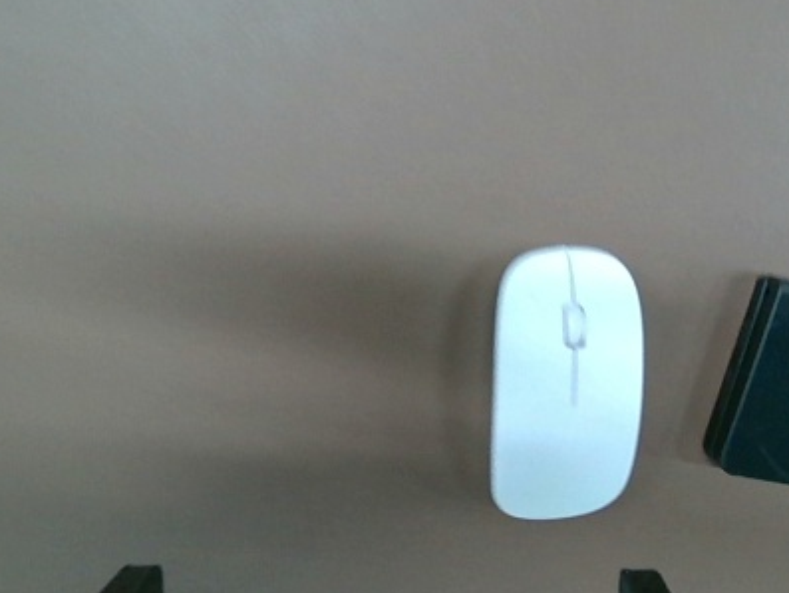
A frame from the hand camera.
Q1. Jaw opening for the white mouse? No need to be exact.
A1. 6 cm

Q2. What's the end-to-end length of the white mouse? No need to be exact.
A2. 11 cm

